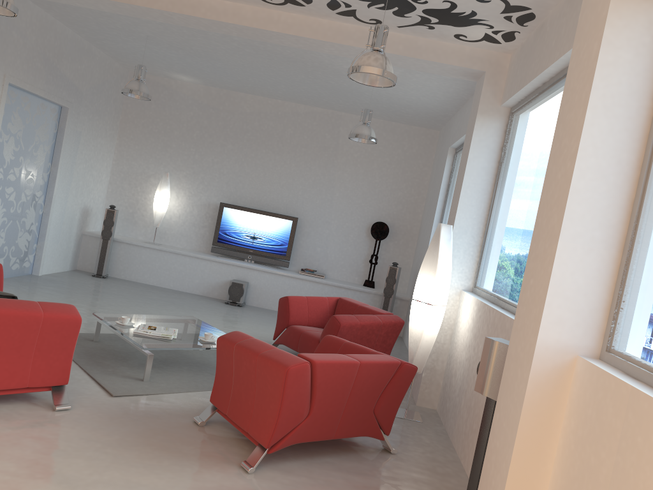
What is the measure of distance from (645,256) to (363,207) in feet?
24.1

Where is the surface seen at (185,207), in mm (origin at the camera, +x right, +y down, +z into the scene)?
(-2466, -654, 9919)

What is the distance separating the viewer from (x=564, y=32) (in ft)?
12.8

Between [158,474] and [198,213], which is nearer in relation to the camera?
[158,474]

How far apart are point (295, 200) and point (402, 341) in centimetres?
302

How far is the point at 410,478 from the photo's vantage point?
3.83m

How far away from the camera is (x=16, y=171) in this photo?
7.39 meters

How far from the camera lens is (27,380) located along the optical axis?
3.69m

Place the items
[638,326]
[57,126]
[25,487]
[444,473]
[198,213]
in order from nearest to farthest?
[638,326] < [25,487] < [444,473] < [57,126] < [198,213]

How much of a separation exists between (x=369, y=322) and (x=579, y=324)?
10.8 ft

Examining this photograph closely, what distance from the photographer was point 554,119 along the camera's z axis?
4.14 metres

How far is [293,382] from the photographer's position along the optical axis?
341 centimetres

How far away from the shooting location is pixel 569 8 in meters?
3.88

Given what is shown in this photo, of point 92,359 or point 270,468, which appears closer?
point 270,468

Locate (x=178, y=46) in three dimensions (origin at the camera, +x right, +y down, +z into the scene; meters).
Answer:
(-1.98, -2.65, 7.55)

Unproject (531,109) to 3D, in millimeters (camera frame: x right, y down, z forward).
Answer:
(1738, -1149, 4794)

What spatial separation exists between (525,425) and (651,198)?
1205 mm

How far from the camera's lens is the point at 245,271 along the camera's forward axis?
30.5 feet

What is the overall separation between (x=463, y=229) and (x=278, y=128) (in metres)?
5.20

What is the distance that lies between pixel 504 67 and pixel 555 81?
1.26 meters

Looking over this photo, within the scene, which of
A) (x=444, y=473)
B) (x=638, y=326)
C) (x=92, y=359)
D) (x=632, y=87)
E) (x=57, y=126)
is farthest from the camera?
(x=57, y=126)

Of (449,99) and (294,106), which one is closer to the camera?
(449,99)

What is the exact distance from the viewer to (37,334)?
3.67 meters
